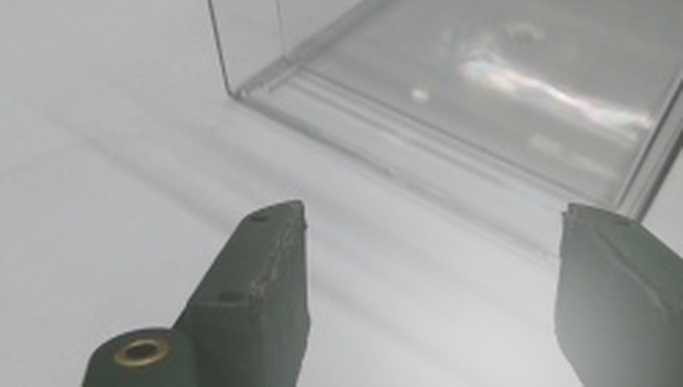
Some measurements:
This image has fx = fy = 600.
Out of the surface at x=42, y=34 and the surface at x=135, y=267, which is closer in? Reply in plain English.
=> From the camera's viewpoint, the closer of the surface at x=42, y=34 and the surface at x=135, y=267 is the surface at x=135, y=267.
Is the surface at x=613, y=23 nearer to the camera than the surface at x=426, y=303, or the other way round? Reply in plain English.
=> For the surface at x=426, y=303 versus the surface at x=613, y=23, closer to the camera is the surface at x=426, y=303.
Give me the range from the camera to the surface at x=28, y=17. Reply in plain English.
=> Seen from the camera, the surface at x=28, y=17 lies at a depth of 0.290 m.
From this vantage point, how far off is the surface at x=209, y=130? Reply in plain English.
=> Along the camera's viewing axis, the surface at x=209, y=130 is 0.232 m out.
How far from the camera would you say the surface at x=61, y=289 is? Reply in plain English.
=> The depth of the surface at x=61, y=289 is 0.183 m.
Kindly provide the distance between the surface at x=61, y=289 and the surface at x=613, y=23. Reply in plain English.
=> The 3D distance between the surface at x=61, y=289 and the surface at x=613, y=23 comes to 0.262 m.
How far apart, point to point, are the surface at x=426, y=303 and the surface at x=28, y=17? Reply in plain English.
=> The real-world distance between the surface at x=426, y=303 and the surface at x=28, y=17 is approximately 0.233 m.
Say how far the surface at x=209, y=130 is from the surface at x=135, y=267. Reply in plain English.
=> Measured in 3D, the distance from the surface at x=209, y=130 to the surface at x=135, y=267 is 0.066 m.
